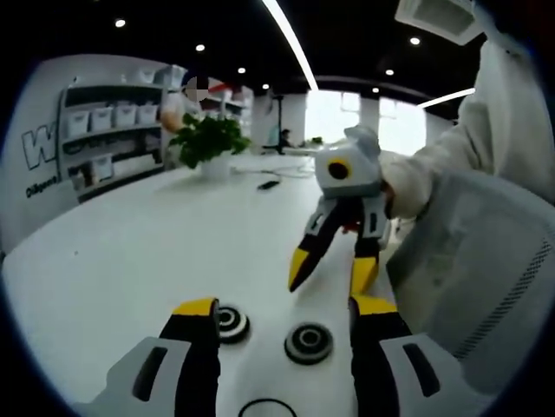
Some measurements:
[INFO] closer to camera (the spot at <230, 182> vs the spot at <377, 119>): The spot at <230, 182>
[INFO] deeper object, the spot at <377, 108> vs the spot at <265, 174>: The spot at <377, 108>
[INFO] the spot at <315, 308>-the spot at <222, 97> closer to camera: The spot at <315, 308>
